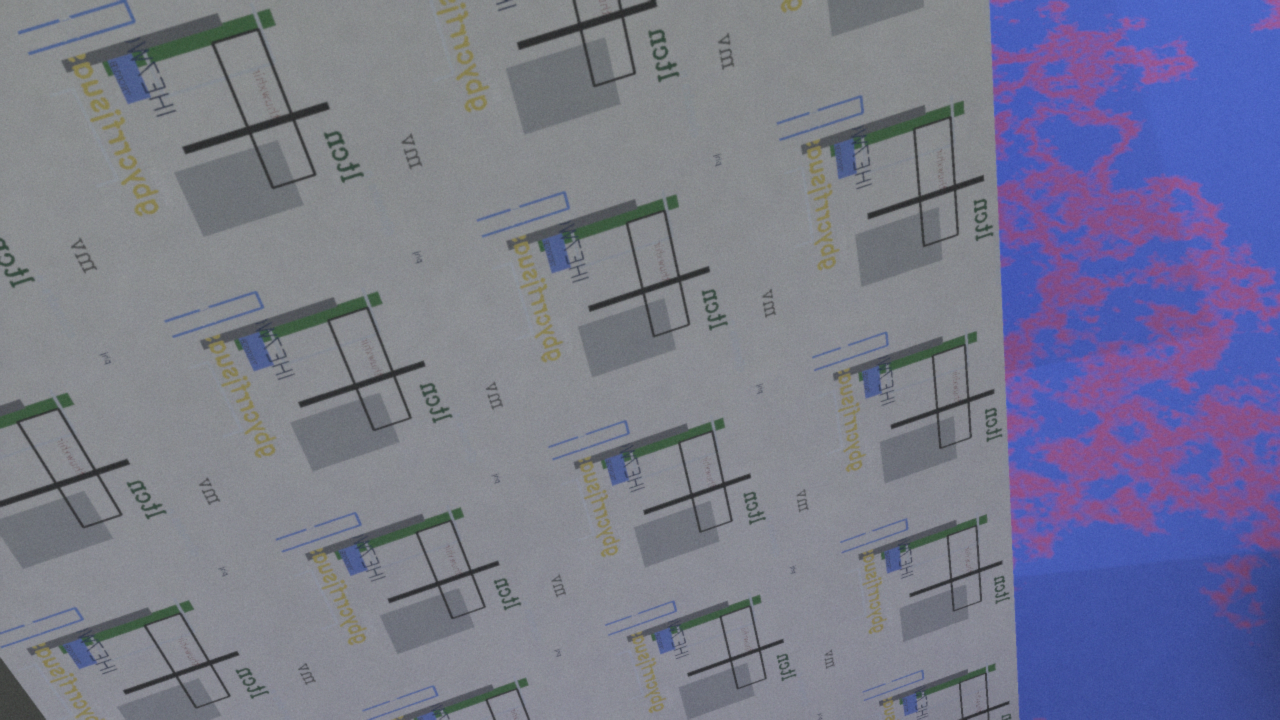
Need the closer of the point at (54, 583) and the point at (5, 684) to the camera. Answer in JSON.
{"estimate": "point at (54, 583)"}
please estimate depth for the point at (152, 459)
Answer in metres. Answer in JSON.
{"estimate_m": 0.263}
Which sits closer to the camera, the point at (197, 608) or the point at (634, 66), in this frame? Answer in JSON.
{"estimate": "point at (634, 66)"}
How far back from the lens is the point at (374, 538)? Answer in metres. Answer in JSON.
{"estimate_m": 0.289}
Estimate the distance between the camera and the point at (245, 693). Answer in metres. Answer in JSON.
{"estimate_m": 0.304}
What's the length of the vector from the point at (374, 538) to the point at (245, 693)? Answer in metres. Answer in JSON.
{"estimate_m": 0.046}
